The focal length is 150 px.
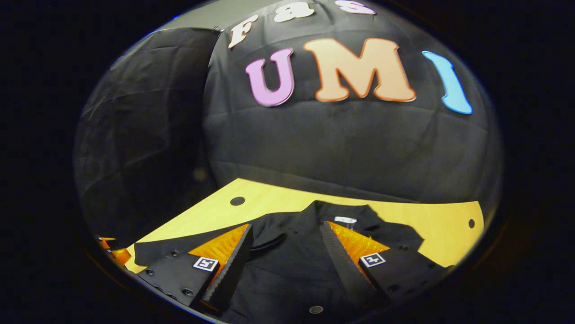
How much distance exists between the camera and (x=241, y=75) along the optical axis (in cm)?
58.0

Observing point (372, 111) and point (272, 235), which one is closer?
point (272, 235)

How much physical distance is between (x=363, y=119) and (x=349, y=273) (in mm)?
499

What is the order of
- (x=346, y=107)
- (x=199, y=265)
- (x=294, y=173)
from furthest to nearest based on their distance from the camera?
(x=294, y=173) > (x=346, y=107) > (x=199, y=265)

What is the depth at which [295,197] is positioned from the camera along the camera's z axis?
435mm

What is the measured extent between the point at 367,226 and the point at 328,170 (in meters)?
0.341

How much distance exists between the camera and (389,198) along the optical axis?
0.456 metres

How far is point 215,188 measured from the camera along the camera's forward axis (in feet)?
3.700

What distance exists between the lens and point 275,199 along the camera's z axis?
432 mm

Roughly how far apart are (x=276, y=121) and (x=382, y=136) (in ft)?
1.400

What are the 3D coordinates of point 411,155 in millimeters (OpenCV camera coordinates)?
(419, -76, 354)

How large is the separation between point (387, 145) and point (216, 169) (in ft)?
3.370

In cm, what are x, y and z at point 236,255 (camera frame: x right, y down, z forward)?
(-3.5, 6.4, 8.8)

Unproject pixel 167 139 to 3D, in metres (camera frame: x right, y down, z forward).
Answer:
(-0.789, -0.281, 0.732)

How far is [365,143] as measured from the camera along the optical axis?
0.443m

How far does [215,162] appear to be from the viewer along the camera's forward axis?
0.960 meters

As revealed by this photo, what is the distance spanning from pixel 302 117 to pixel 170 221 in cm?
61.3

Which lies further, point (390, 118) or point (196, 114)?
point (196, 114)

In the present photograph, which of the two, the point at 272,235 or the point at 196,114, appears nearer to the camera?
the point at 272,235

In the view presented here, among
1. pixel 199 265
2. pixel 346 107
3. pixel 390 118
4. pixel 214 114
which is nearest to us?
pixel 199 265

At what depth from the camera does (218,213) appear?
362mm

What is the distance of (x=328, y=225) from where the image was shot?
0.446 feet

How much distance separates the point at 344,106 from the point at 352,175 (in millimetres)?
284
